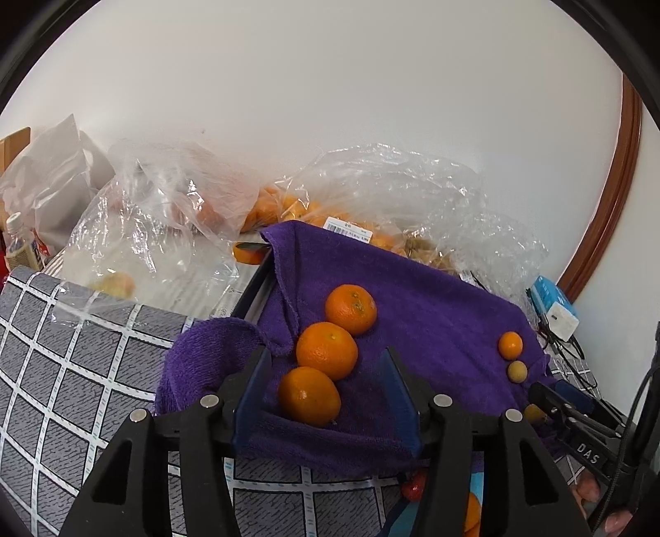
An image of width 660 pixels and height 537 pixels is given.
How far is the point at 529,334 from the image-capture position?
241mm

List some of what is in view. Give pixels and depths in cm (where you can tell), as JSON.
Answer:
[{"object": "purple towel", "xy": [433, 298], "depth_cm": 27.1}, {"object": "grey checked tablecloth", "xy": [83, 350]}]

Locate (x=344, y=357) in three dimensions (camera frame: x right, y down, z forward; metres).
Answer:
(0.011, 0.043, 0.150)

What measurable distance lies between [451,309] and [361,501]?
22.9cm

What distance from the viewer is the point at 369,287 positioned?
257mm

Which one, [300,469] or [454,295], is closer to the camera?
[300,469]

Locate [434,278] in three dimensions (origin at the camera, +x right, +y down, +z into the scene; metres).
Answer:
(0.122, -0.009, 0.268)

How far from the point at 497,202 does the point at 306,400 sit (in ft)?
1.497

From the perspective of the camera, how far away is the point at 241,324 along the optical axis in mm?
129

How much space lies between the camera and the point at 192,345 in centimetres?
10.8

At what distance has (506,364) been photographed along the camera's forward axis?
22.4cm

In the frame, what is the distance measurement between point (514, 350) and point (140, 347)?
343 mm

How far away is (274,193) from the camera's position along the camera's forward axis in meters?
0.301

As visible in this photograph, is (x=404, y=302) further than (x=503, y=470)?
Yes

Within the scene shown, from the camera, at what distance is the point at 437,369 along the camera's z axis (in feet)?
0.636

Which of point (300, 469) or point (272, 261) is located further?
point (272, 261)

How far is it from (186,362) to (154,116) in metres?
0.412

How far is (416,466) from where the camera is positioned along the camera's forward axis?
10.9cm
